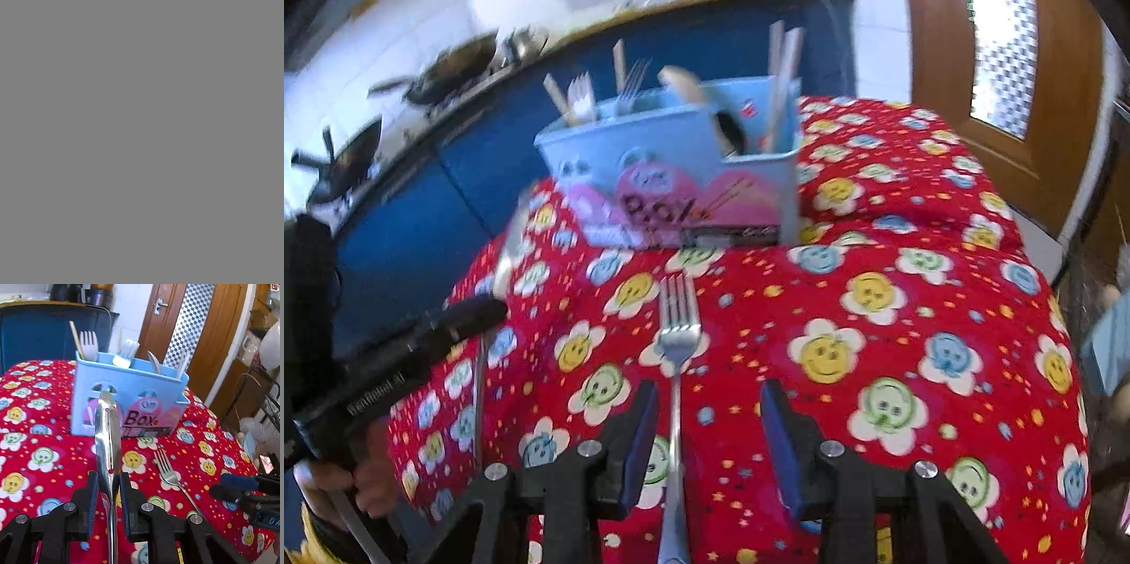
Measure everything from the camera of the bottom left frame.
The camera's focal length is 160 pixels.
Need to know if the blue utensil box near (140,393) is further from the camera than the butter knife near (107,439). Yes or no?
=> yes
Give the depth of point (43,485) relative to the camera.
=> ~14.3 cm
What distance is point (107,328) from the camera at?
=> ~130.3 cm
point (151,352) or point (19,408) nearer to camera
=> point (19,408)
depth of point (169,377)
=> ~20.7 cm
